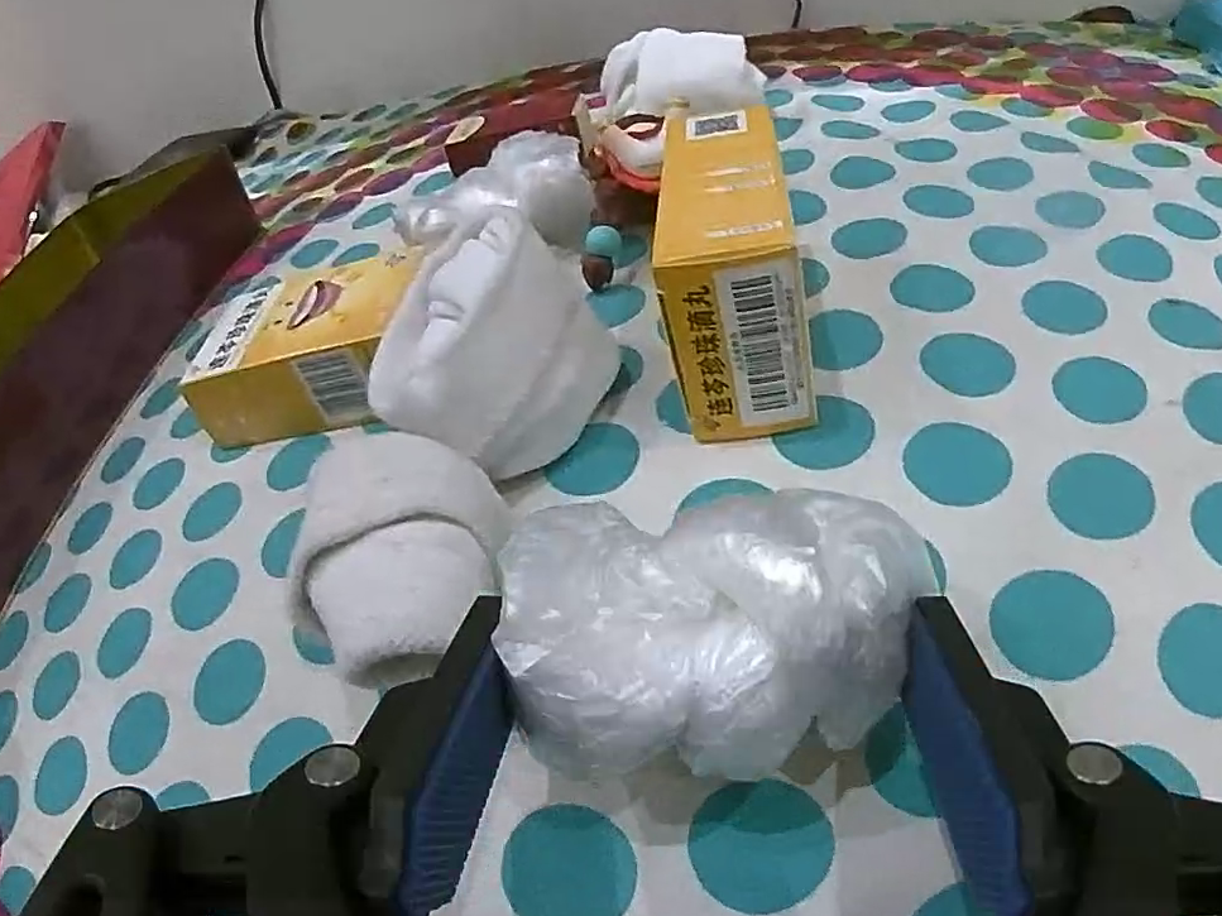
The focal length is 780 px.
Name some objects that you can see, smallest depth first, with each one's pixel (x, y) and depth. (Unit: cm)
rolled white sock: [401, 533]; 13.7 cm
yellow medicine box: [727, 268]; 15.4 cm
yellow medicine box: [293, 355]; 20.4 cm

